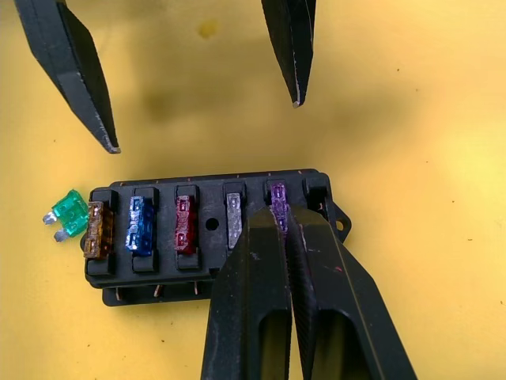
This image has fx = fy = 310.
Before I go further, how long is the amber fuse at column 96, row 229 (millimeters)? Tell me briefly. About 19 mm.
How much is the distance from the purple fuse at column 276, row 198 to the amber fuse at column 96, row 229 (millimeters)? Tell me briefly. Just about 61 mm.
